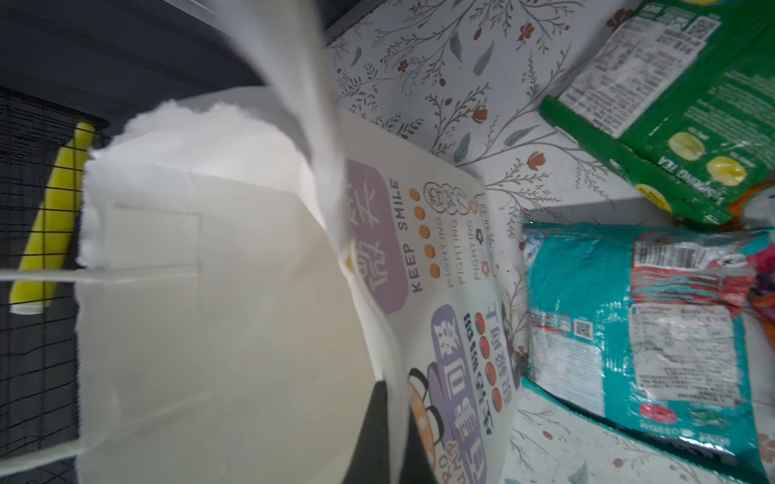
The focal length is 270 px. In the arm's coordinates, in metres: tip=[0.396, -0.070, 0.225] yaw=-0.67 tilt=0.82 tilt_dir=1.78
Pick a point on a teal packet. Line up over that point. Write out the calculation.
Teal packet: at (639, 295)
Spot straight below the gripper: (525, 302)
Error right in the image ≈ 0.077 m
Error up in the image ≈ 0.019 m
Image right, in the arm's axes = (cos(yaw), sin(yaw)) = (cos(-0.67), sin(-0.67)) = (0.784, -0.621)
Image up, in the arm's axes = (-sin(yaw), cos(yaw)) = (0.621, 0.784)
Move = error right × image right + error up × image up = 0.077 × (0.784, -0.621) + 0.019 × (0.621, 0.784) = (0.072, -0.033) m
New position = tip + move = (0.396, -0.070) + (0.072, -0.033) = (0.468, -0.103) m
Length of the move = √(0.072² + (-0.033)²) = 0.079 m
Lined up before moving (within 0.02 m)? 0.079 ≥ 0.02, so no
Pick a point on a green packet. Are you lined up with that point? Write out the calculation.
Green packet: at (666, 106)
Spot straight below the gripper: (525, 302)
Error right in the image ≈ 0.092 m
Error up in the image ≈ 0.133 m
Image right, in the arm's axes = (cos(yaw), sin(yaw)) = (cos(-0.67), sin(-0.67)) = (0.784, -0.621)
Image up, in the arm's axes = (-sin(yaw), cos(yaw)) = (0.621, 0.784)
Move = error right × image right + error up × image up = 0.092 × (0.784, -0.621) + 0.133 × (0.621, 0.784) = (0.155, 0.047) m
New position = tip + move = (0.396, -0.070) + (0.155, 0.047) = (0.551, -0.023) m
Length of the move = √(0.155² + 0.047²) = 0.162 m
Lined up (within 0.02 m)? 0.162 ≥ 0.02, so no
